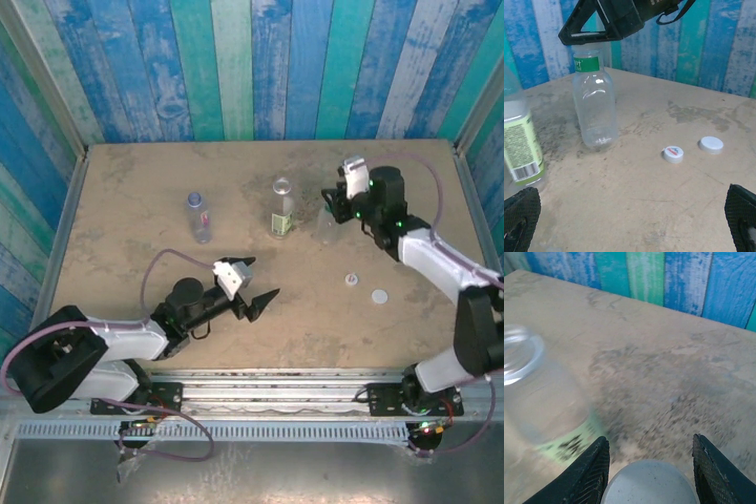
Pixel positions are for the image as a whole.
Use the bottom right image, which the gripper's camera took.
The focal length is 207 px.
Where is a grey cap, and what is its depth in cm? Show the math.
Pixel: (649, 483)
Edge pixels: (610, 481), (689, 481)
Size in pixels = 689 - 610 = 79 px
True size ~ 3.1 cm
Depth = focal length * true size / size in pixels = 207 * 3.1 / 79 = 8.1 cm
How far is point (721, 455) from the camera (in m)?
0.071
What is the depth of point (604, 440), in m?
0.086
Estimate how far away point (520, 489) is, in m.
0.258
